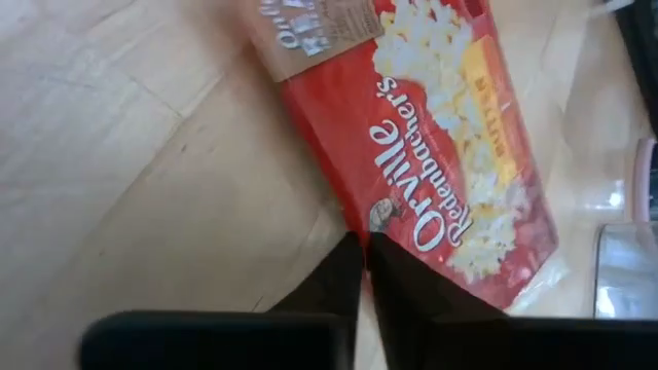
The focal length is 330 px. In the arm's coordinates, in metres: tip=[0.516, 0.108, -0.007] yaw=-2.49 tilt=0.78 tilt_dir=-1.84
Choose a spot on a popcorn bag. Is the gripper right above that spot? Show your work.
Popcorn bag: pixel (437, 144)
Spot straight below the gripper: (362, 246)
Offset right in the image ≈ 0.020 m
Offset up in the image ≈ 0.034 m
Image right, in the arm's axes = (cos(yaw), sin(yaw)) = (cos(-2.49), sin(-2.49)) = (-0.795, -0.606)
Image up, in the arm's axes = (-sin(yaw), cos(yaw)) = (0.606, -0.795)
Move = offset right × image right + offset up × image up = 0.020 × (-0.795, -0.606) + 0.034 × (0.606, -0.795) = (0.005, -0.039) m
New position = tip + move = (0.516, 0.108) + (0.005, -0.039) = (0.521, 0.069) m
Distance to move = √(0.005² + (-0.039)²) = 0.039 m
Lined up (within 0.02 m)? 0.039 ≥ 0.02, so no
